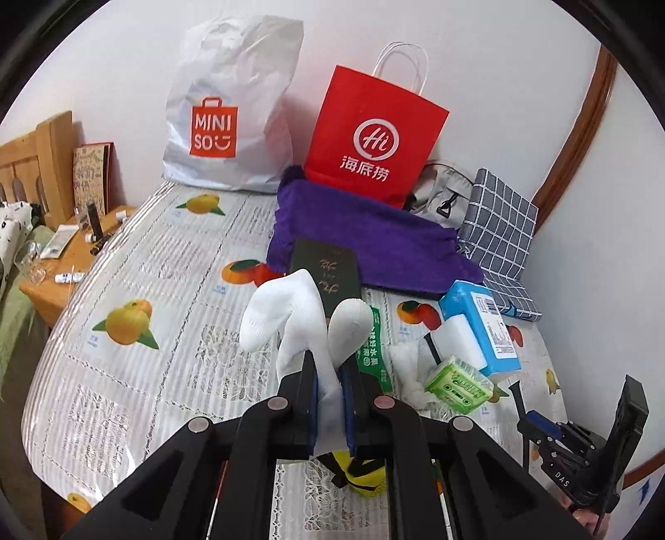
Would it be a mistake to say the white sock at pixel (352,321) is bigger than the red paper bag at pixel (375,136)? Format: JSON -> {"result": "yes"}
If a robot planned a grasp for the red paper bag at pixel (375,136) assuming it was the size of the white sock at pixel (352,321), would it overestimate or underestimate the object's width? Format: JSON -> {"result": "underestimate"}
